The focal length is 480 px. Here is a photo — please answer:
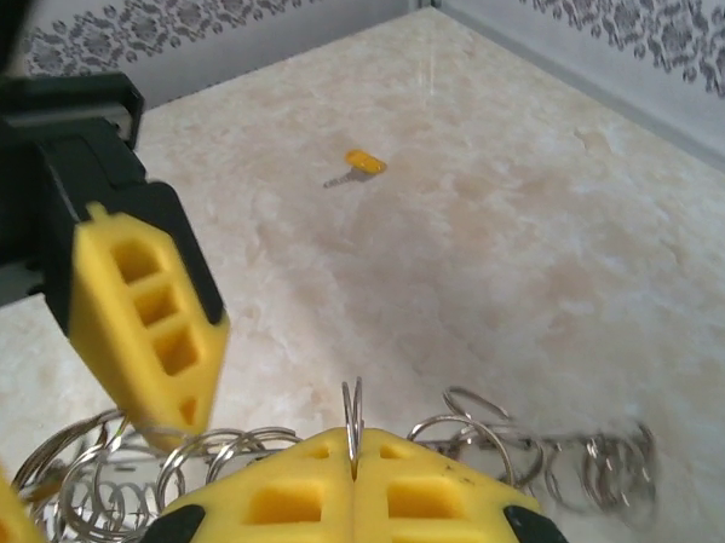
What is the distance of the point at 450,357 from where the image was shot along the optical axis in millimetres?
353

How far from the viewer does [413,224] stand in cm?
44.0

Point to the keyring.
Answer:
[354, 415]

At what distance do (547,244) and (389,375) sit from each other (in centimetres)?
18.3

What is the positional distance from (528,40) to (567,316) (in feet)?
1.434

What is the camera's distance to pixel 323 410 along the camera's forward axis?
0.335 metres

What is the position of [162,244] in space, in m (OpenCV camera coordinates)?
(-0.049, -0.007, 0.117)

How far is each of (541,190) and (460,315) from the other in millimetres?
164

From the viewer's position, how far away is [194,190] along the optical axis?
495 mm

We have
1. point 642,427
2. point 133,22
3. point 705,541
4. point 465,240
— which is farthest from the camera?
point 133,22

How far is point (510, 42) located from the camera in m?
0.643

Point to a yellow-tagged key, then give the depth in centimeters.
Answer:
(360, 163), 49.5 centimeters

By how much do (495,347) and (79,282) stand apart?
299 mm

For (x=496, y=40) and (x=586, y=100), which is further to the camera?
(x=496, y=40)

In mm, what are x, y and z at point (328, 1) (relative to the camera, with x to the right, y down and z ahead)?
(-50, -396, 696)

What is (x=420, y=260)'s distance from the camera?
16.27 inches

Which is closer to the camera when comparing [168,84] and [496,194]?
[496,194]

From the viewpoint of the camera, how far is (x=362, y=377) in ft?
1.145

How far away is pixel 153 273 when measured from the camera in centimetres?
11.8
